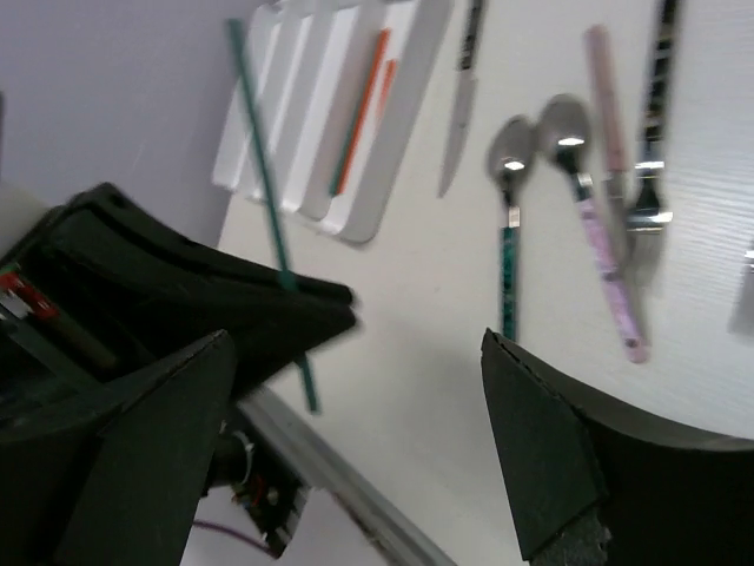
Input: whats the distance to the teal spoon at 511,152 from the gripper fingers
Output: Around 283 millimetres to the teal spoon at 511,152.
